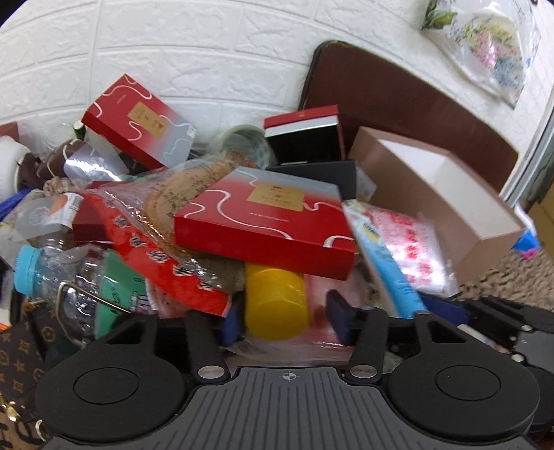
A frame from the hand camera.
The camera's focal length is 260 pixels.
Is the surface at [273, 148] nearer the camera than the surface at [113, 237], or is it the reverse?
the surface at [113, 237]
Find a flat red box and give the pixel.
[267, 222]
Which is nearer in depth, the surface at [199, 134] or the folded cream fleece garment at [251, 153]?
This photo doesn't show any folded cream fleece garment.
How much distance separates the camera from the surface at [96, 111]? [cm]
18.5 cm
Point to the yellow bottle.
[276, 301]
